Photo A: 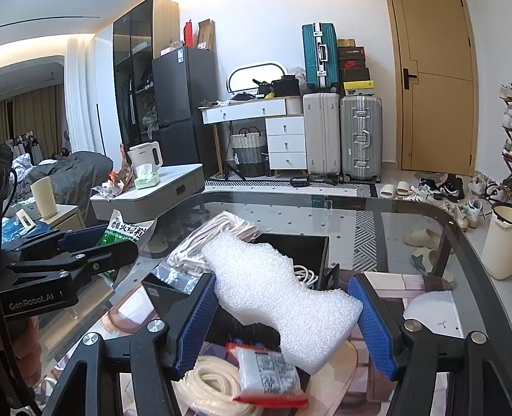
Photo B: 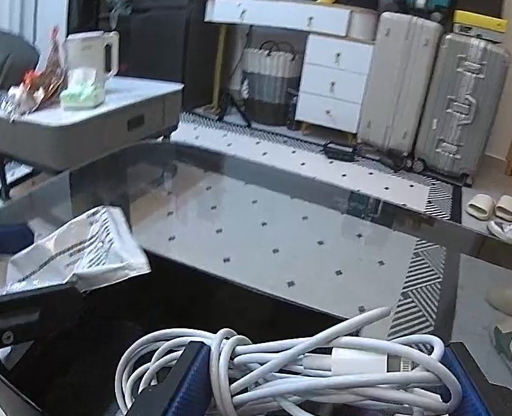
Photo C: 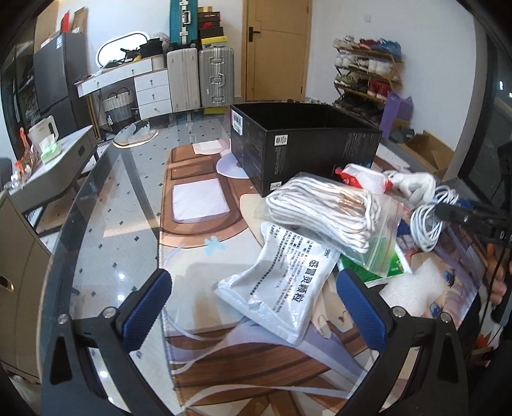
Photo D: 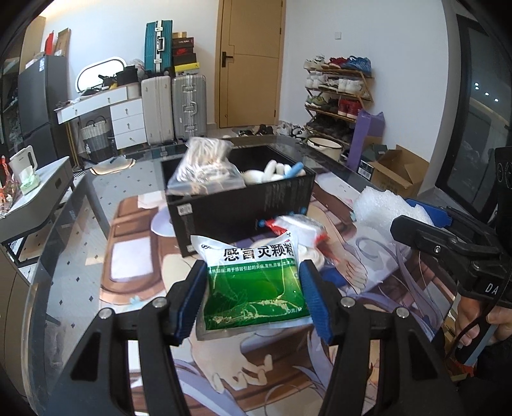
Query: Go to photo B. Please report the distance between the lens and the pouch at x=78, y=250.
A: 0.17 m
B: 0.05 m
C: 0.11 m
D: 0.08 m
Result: A
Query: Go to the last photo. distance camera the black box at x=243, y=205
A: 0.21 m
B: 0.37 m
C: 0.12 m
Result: A
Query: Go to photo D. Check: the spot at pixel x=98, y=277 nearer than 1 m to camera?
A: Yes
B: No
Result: A
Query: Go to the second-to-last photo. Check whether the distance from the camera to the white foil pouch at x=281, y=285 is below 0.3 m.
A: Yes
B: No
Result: A
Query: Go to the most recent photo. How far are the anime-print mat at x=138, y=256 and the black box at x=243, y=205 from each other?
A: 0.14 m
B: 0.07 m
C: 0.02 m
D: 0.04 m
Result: A
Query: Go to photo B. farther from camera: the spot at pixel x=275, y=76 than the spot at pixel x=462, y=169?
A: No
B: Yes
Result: B
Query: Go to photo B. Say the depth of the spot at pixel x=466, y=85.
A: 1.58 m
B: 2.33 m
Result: A
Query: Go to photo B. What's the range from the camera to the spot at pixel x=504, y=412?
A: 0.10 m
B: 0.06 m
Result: B
